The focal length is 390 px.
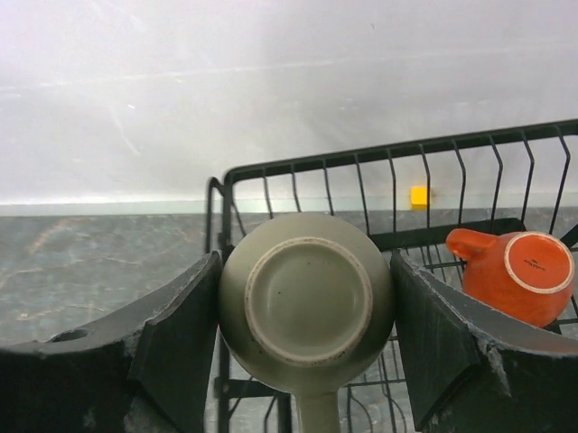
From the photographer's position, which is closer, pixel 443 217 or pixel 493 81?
pixel 493 81

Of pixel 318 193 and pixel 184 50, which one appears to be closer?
pixel 184 50

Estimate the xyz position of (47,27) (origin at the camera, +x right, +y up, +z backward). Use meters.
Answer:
(-0.204, 0.160, -0.341)

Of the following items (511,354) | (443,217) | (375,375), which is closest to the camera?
(511,354)

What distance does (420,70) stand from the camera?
1.118ft

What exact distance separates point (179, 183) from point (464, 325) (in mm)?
531

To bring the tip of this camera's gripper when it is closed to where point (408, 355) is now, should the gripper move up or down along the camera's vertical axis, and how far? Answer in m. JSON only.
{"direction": "down", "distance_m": 0.026}

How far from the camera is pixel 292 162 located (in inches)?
11.25

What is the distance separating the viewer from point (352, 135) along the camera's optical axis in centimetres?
43.2

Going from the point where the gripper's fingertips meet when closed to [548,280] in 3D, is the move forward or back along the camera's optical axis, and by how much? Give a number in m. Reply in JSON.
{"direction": "forward", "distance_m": 0.064}

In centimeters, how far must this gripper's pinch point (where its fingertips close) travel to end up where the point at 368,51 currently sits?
24.6

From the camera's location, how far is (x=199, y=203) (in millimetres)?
592

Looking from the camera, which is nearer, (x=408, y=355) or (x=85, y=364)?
(x=85, y=364)

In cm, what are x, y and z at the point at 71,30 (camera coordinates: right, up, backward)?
(-18.4, 15.8, -34.1)

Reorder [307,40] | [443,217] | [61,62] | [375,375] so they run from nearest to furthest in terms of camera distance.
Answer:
[307,40] → [61,62] → [375,375] → [443,217]

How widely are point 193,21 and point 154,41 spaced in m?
0.045

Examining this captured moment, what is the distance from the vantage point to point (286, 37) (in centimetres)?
32.4

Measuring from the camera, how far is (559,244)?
0.218 metres

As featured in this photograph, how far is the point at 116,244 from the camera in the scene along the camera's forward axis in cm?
59.2

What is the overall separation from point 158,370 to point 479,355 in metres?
0.064

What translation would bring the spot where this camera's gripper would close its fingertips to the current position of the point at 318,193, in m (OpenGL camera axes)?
(0.035, 0.050, -0.399)

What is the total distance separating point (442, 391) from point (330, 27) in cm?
29.6

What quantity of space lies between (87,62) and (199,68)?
0.105 meters

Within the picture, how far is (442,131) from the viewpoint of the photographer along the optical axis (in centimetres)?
41.1

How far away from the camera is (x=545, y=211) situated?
0.475 m

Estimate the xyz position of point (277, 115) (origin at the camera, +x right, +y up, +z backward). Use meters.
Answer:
(-0.011, 0.107, -0.413)

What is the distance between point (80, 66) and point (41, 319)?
37.5 centimetres
